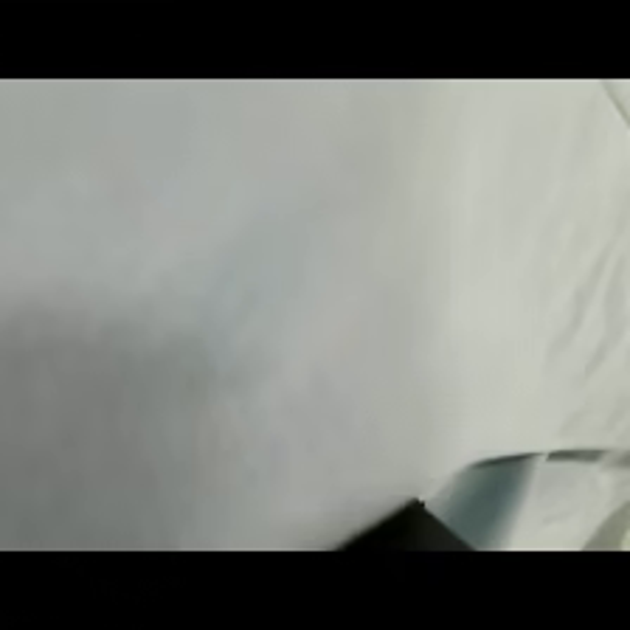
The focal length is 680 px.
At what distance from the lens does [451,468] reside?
25.3cm

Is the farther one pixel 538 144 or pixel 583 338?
pixel 583 338

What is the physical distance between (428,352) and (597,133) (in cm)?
8.6

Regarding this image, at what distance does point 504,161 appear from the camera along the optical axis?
0.188 metres

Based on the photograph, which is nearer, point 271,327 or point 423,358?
point 271,327

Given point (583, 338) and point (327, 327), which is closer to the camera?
point (327, 327)

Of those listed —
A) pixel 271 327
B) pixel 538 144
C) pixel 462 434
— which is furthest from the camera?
pixel 462 434

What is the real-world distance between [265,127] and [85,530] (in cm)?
10.0

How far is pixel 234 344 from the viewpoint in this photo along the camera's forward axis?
159 mm

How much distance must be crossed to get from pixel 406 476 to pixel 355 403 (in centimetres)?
5.3

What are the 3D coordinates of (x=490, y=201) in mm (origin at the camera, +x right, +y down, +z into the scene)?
(56, -36, 193)

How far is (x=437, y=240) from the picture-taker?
0.613 feet

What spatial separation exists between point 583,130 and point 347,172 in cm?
9.3

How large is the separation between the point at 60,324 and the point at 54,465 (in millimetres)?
34

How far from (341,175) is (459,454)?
13.7cm

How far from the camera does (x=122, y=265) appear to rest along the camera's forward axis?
0.132 metres

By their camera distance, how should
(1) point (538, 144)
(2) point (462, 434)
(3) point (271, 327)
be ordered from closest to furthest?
(3) point (271, 327)
(1) point (538, 144)
(2) point (462, 434)

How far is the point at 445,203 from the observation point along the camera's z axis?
18.1 cm

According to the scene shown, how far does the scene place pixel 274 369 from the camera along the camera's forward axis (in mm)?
171

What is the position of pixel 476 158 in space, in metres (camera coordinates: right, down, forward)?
(0.049, -0.045, 0.180)

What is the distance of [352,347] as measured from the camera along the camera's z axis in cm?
18.6

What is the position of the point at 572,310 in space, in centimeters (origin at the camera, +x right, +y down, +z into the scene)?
(10.5, -0.6, 25.5)

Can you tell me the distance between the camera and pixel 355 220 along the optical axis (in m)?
0.165
